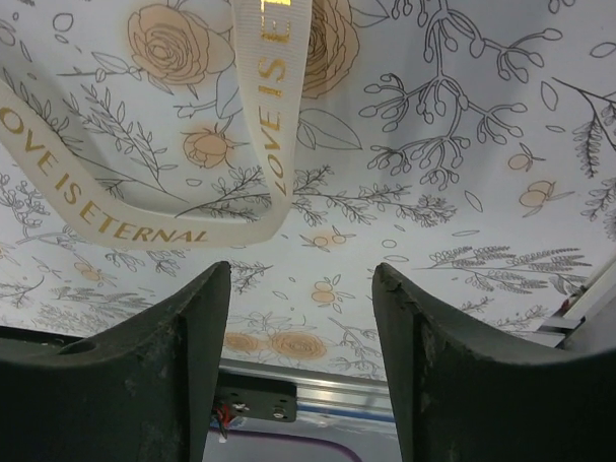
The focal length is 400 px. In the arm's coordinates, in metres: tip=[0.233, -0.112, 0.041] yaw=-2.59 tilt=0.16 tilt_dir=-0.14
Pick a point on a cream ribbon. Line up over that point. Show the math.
Cream ribbon: pixel (272, 9)
Going straight down, the gripper lands at: (309, 210)
Gap right in the picture ≈ -0.011 m
Gap up in the picture ≈ 0.082 m
Picture right, in the arm's axes = (cos(yaw), sin(yaw)) = (cos(-2.59), sin(-2.59)) = (-0.852, -0.524)
Picture up, in the arm's axes = (-sin(yaw), cos(yaw)) = (0.524, -0.852)
Move = gap right × picture right + gap up × picture up = -0.011 × (-0.852, -0.524) + 0.082 × (0.524, -0.852) = (0.052, -0.064) m
Goal = tip + move = (0.233, -0.112) + (0.052, -0.064) = (0.285, -0.176) m
Distance to move = √(0.052² + (-0.064)²) = 0.082 m
Lined up before the move (within 0.02 m)? 0.082 ≥ 0.02, so no
